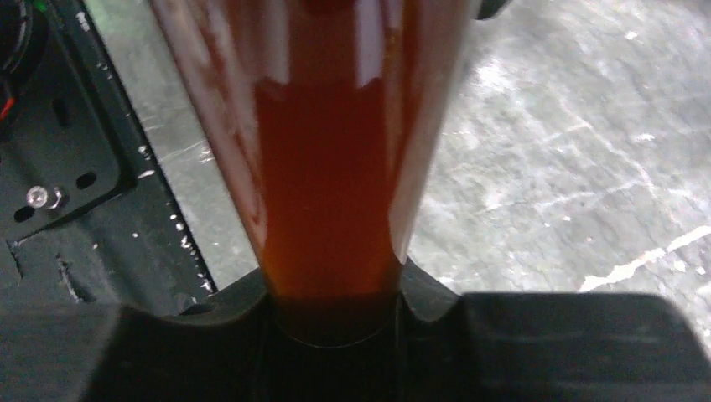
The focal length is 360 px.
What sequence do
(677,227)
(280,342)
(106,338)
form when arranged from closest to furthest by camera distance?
(106,338) < (280,342) < (677,227)

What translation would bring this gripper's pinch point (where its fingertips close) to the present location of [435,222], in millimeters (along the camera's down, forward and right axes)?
(-8, 19, 40)

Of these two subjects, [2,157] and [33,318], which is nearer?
[33,318]

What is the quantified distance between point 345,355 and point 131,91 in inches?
6.59

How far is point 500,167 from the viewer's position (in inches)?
6.56

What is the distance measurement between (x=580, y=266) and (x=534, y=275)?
0.068 ft

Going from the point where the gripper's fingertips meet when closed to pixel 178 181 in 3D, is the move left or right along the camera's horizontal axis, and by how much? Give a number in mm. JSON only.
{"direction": "left", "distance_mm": 85}

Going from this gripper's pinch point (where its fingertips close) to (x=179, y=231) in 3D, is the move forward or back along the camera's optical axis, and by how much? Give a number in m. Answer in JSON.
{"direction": "forward", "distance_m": 0.028}

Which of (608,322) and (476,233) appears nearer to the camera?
(608,322)

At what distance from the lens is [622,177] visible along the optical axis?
0.16 meters

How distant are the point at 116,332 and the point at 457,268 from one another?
0.492 feet

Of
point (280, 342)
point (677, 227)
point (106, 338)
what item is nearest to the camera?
point (106, 338)

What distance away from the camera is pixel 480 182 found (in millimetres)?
167

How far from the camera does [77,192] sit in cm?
17.3

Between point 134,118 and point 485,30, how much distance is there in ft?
0.58

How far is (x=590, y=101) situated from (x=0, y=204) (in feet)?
0.93

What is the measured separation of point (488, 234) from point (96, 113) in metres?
0.20

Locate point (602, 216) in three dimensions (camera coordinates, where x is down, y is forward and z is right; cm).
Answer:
(0.8, 16.2, 10.8)

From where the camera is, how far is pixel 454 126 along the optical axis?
16.9 centimetres

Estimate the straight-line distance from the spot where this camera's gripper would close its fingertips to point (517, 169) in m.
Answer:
0.09

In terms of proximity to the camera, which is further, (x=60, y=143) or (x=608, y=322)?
(x=60, y=143)

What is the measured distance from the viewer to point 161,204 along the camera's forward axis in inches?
7.00

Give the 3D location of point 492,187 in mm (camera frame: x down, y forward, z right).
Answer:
(-6, 167, 60)

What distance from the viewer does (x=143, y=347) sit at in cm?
3.7

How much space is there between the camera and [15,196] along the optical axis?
0.574 feet

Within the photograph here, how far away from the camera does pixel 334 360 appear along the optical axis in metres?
0.11

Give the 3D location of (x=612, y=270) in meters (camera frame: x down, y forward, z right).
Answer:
(0.032, 0.161, 0.112)
